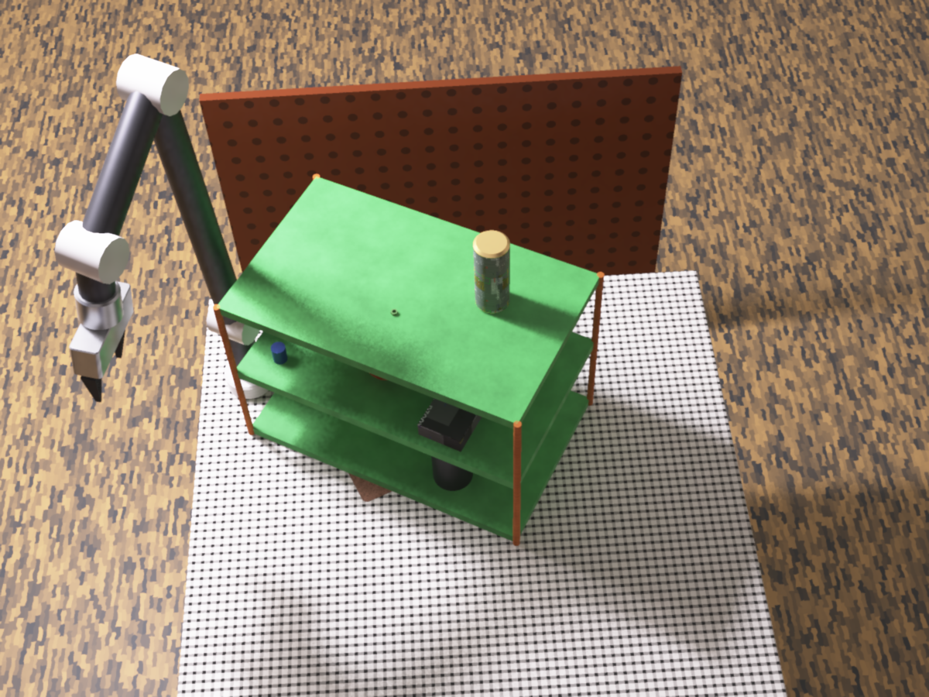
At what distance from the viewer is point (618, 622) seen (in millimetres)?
2043

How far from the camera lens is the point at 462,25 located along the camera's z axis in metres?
3.957

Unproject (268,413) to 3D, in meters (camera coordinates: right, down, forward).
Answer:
(-0.341, 0.112, 2.279)

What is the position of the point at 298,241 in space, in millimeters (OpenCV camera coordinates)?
(-263, -170, 2076)

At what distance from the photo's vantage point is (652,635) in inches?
79.85

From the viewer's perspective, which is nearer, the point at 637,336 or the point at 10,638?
the point at 637,336

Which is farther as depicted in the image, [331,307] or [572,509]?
[572,509]

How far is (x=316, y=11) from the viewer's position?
4.016 m

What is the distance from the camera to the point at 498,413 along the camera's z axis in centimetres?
186.7

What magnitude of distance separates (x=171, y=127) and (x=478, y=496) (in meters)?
0.787

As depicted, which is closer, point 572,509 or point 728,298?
point 572,509

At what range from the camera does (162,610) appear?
9.231ft

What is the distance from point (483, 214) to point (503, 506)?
878 mm

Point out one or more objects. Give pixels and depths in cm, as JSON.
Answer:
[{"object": "box", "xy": [447, 424], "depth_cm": 202.0}, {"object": "cap", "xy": [279, 353], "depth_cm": 211.2}]

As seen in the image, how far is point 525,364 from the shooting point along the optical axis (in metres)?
1.918

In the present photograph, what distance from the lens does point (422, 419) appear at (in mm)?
2028

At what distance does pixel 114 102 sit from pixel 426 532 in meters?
2.151

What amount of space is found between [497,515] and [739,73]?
6.886 feet
